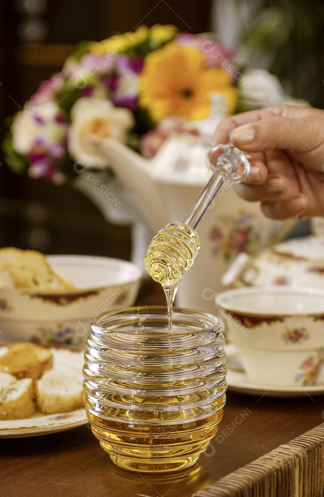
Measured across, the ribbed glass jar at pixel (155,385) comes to 85 millimetres.
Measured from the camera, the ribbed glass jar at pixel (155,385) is 561 millimetres away.
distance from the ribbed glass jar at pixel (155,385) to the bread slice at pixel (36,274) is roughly 284 millimetres
